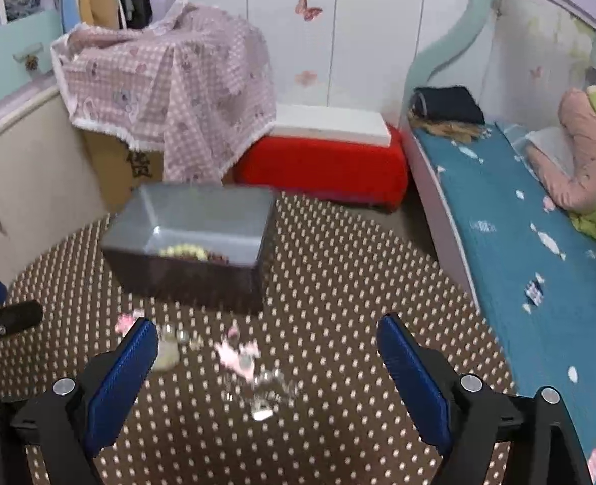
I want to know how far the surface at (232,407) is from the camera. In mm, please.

212mm

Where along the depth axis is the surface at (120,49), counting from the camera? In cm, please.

68.3cm

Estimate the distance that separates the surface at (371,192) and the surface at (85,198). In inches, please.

47.7in

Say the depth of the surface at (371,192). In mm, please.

1405mm

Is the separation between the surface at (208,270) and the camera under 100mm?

no

